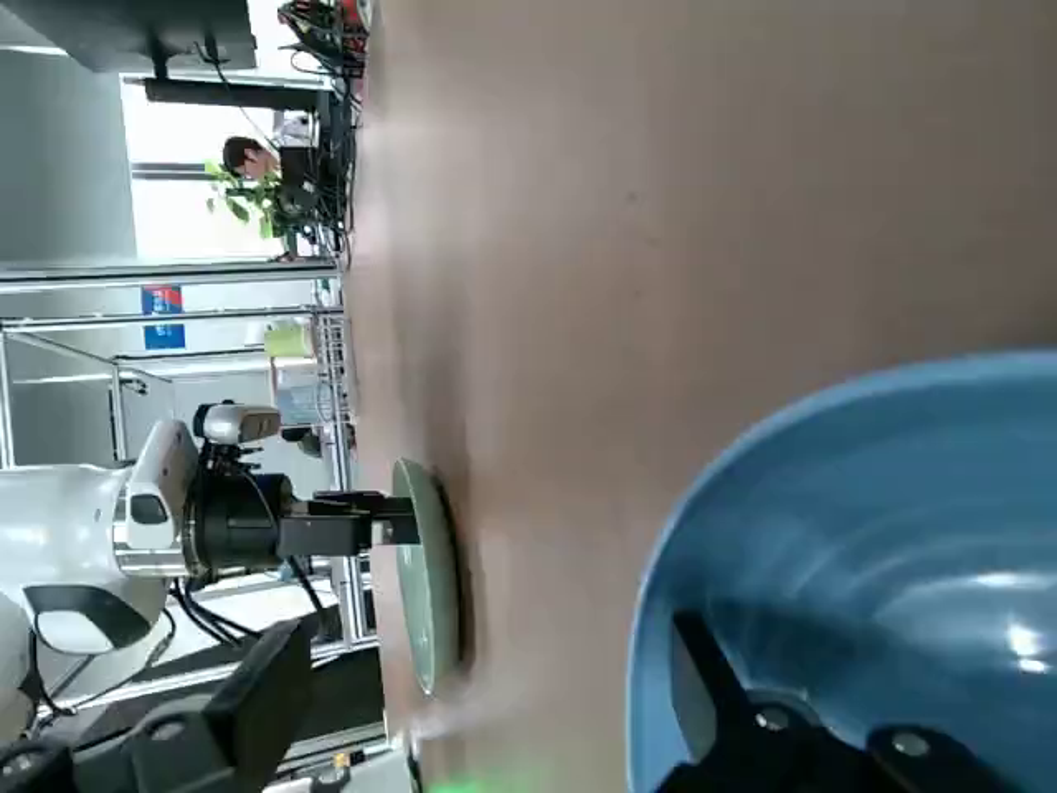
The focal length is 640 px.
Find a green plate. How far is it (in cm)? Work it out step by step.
Location: (438, 648)
Edges: (417, 465), (437, 684)
Size in pixels = √((437 - 417)² + (684 - 465)²) = 220 px
True size ≈ 17.5 cm
Depth = focal length × true size / size in pixels = 640 × 17.5 / 220 = 50.9 cm
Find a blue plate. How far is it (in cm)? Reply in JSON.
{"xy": [864, 549], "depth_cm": 11.6}
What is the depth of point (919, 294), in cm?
10.2
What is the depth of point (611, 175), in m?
0.198
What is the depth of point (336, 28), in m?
0.794
